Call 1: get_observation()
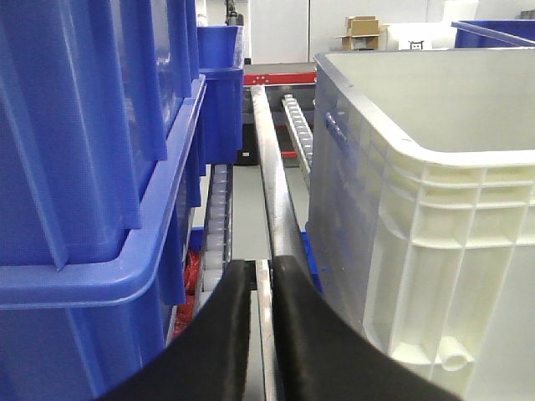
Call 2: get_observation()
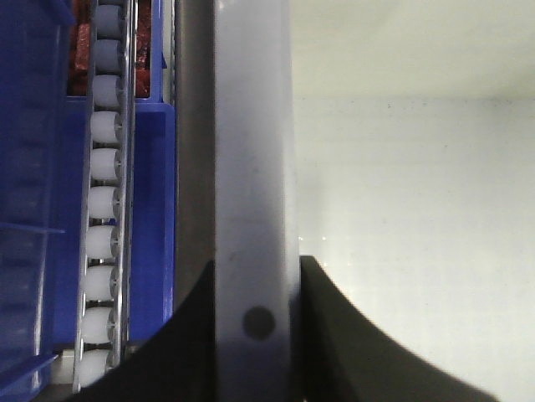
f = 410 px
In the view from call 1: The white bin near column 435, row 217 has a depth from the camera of 8.4 in.
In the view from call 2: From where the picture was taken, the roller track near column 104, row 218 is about 14.7 in away.
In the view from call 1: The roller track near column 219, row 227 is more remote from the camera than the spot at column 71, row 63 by 14.5 in.
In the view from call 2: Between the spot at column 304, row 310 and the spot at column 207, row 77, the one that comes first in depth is the spot at column 304, row 310.
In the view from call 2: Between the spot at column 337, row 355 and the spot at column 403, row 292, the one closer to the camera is the spot at column 337, row 355.
